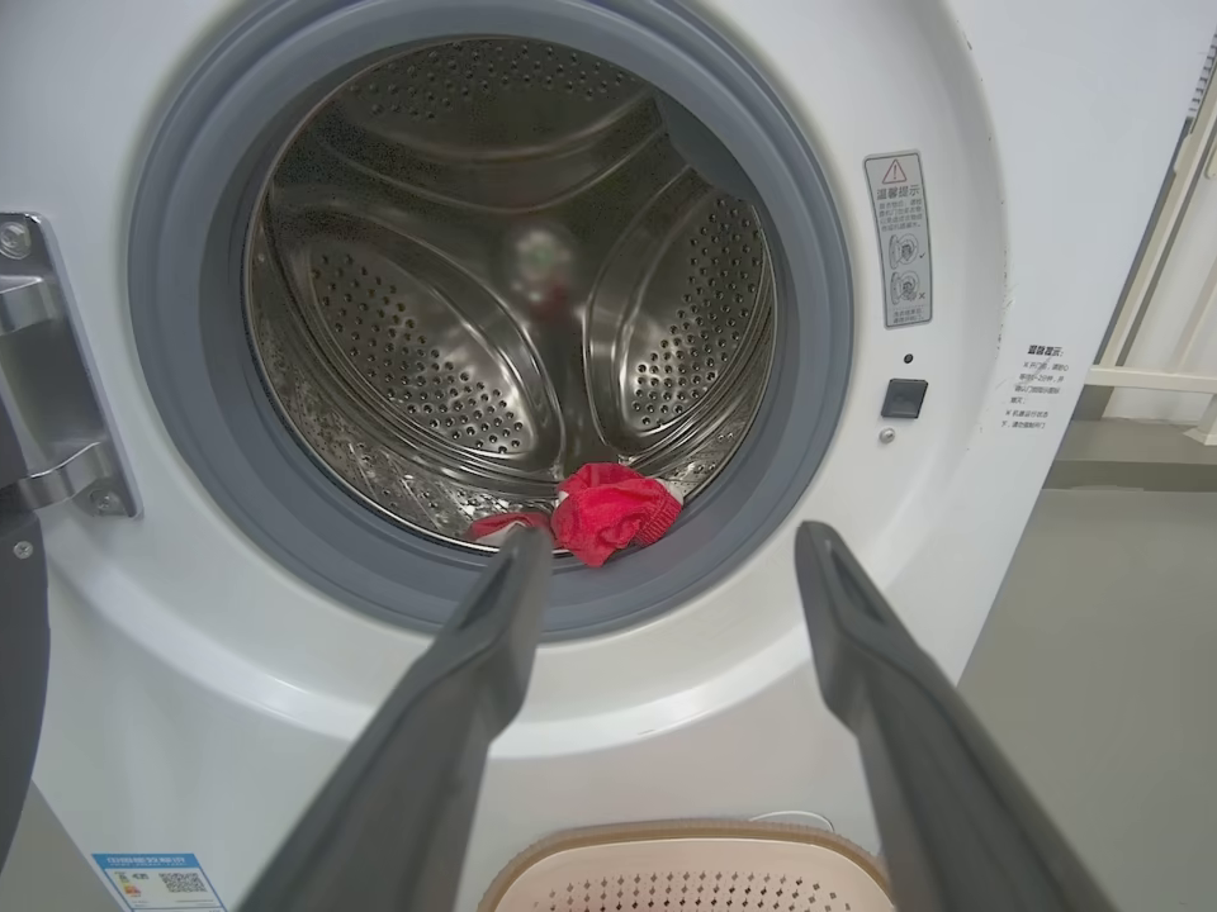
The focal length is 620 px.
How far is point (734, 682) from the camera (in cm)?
41.2
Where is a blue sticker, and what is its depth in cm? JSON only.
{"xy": [160, 882], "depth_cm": 41.6}
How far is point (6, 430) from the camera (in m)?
0.24
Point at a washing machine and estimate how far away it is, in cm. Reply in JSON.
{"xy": [330, 261], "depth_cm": 59.9}
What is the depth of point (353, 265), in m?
0.60
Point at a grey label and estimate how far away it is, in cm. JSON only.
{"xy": [893, 172], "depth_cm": 28.3}
